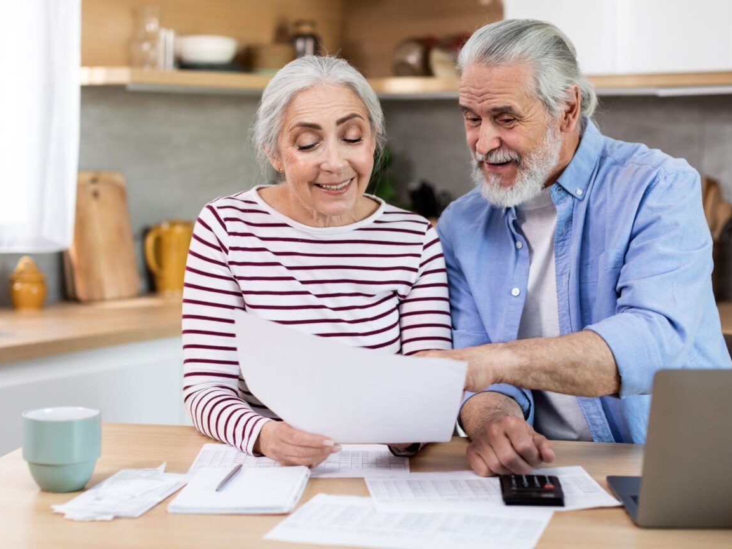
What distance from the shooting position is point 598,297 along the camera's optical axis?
170 centimetres

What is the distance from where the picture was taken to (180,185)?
3.42 meters

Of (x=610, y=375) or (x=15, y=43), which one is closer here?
(x=610, y=375)

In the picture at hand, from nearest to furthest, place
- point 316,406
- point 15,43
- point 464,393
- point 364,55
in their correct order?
point 316,406, point 464,393, point 15,43, point 364,55

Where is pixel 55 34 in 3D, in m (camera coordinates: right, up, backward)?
(-0.87, 0.67, -2.80)

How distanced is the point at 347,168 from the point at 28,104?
1454 millimetres

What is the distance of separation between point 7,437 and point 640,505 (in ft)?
5.28

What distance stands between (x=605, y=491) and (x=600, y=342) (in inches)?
10.5

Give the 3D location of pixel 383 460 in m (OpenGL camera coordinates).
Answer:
(0.02, -0.26, -1.41)

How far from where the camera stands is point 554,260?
177cm

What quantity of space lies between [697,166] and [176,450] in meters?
2.30

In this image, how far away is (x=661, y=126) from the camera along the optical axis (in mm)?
3279

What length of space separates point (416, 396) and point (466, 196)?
77 centimetres

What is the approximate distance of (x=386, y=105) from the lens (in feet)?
12.8

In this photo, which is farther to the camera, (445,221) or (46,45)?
(46,45)

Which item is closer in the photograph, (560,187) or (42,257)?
(560,187)

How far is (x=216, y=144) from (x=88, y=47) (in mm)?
648

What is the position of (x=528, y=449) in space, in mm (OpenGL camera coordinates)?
(217, -234, -1333)

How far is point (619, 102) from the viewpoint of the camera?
11.0ft

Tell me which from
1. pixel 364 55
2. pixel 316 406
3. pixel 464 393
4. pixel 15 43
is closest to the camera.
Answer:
pixel 316 406

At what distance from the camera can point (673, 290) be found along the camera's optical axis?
154 cm

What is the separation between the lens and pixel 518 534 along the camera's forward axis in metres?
1.11

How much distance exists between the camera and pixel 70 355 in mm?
2454
